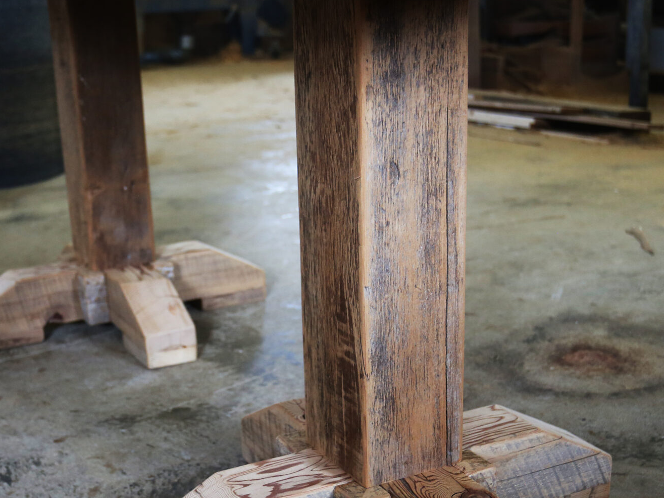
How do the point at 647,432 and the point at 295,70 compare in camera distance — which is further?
the point at 647,432

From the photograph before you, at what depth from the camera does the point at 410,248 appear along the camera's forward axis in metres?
1.53

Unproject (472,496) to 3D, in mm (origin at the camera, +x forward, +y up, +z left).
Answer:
(1527, -406, -231)

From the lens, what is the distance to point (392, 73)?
1.46 metres

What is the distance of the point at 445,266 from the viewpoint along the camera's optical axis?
62.2 inches

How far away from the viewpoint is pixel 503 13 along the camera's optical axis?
352 inches

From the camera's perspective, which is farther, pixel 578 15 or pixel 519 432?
pixel 578 15

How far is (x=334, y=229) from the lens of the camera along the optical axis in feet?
5.08

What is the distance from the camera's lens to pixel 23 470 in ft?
6.69

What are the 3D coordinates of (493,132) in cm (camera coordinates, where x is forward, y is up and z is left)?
(631, 76, -106)

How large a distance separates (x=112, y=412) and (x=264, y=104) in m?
5.97

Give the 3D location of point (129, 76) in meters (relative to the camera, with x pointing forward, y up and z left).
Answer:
(2.80, 0.51, 0.60)

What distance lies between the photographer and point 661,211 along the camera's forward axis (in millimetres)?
4062

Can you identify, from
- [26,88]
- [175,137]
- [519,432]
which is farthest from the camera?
[175,137]

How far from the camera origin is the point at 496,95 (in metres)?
6.91

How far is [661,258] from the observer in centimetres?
341

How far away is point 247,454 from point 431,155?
850 millimetres

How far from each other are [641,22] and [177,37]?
7.36 m

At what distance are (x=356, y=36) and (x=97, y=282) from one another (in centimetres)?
164

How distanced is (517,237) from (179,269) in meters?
1.46

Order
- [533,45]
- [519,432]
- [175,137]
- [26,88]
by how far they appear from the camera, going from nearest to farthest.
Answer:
[519,432] → [26,88] → [175,137] → [533,45]

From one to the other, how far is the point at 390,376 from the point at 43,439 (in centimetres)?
104

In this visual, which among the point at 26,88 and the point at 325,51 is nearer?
the point at 325,51
